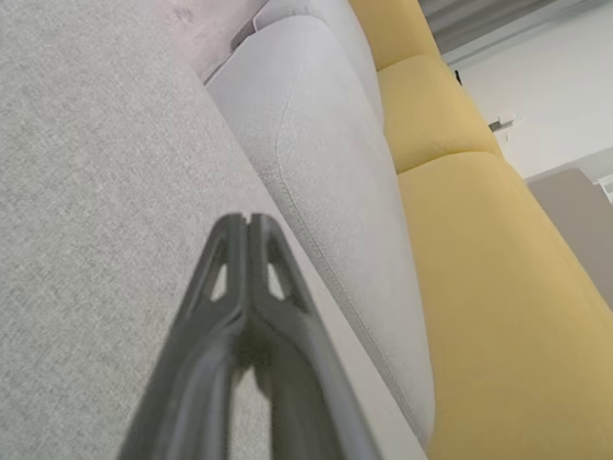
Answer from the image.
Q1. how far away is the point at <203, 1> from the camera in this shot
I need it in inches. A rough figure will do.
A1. around 66 inches

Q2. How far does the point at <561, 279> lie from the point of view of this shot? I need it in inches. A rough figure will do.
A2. around 45 inches

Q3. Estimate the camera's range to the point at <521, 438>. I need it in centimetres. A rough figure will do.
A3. around 86 centimetres

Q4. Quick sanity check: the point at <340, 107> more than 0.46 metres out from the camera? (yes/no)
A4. yes

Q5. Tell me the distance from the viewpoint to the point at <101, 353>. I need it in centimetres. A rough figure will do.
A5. around 18 centimetres

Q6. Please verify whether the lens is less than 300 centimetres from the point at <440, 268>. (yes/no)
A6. yes

